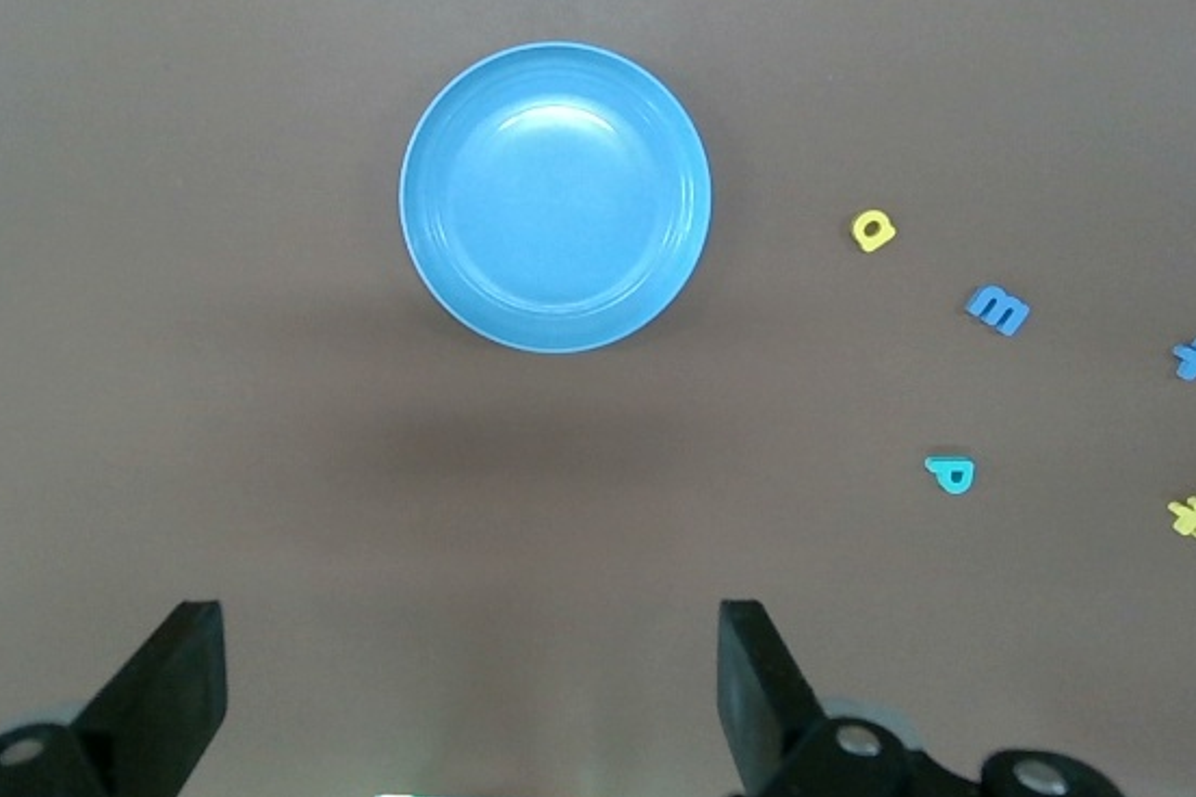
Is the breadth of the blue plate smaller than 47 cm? Yes
